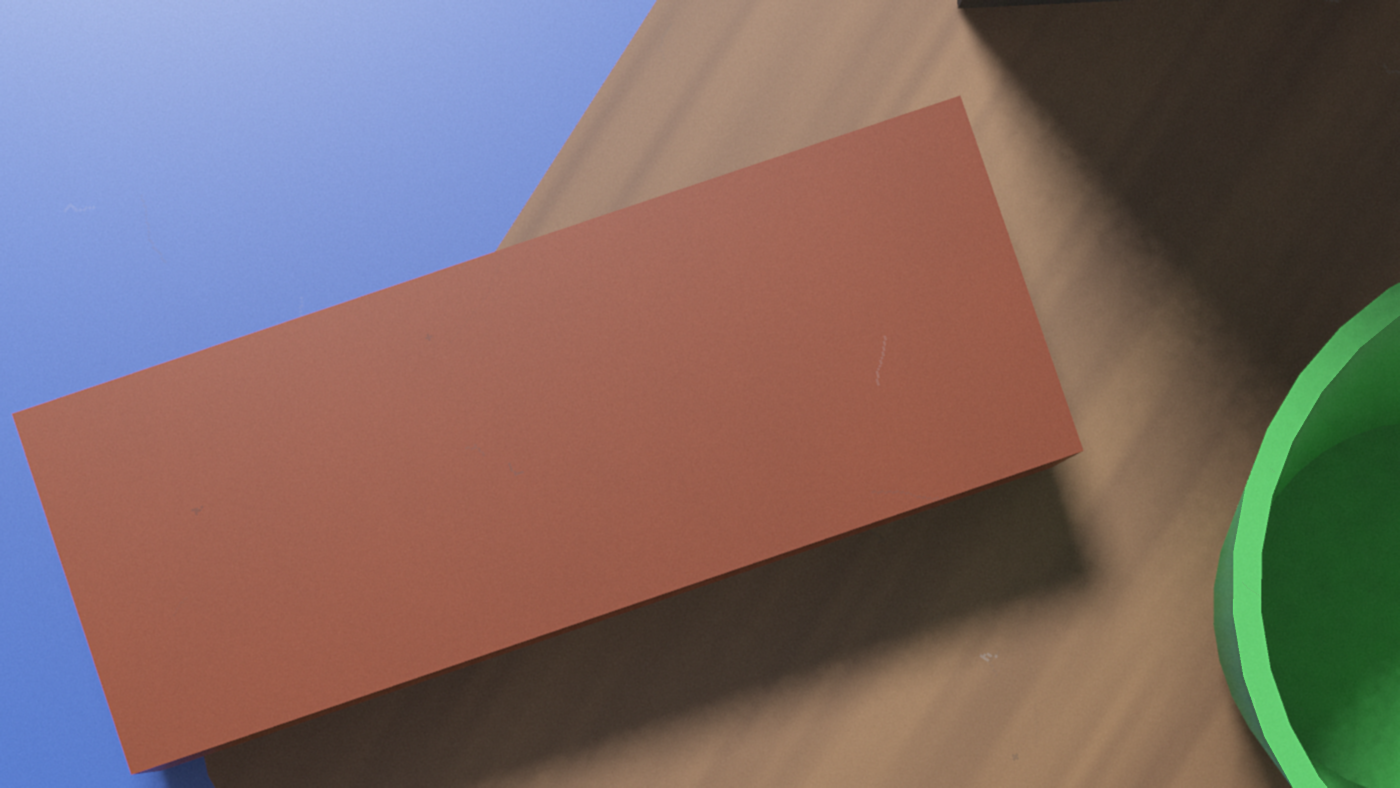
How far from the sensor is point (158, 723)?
0.52 meters

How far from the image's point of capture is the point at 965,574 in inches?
21.91

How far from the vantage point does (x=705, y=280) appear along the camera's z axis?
0.52m

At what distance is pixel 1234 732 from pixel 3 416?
16.4 cm

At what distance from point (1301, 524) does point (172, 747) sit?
0.484 feet

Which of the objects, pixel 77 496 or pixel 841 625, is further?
pixel 841 625

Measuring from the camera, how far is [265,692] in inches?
20.37

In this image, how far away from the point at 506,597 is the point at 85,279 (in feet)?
0.26

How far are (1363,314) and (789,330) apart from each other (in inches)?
3.30

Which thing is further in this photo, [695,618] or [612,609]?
[695,618]

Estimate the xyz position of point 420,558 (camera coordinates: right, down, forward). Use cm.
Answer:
(-3.4, 2.0, 51.9)

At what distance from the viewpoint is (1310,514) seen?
554 millimetres

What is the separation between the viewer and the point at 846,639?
0.56 meters

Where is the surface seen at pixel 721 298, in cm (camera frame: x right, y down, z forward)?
(0.3, -1.2, 52.2)

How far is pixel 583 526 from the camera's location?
520 millimetres

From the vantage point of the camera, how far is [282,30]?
0.56 metres

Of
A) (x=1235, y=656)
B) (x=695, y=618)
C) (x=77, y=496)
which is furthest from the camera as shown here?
(x=695, y=618)

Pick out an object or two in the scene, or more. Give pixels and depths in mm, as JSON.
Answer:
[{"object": "block", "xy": [546, 436], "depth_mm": 521}]
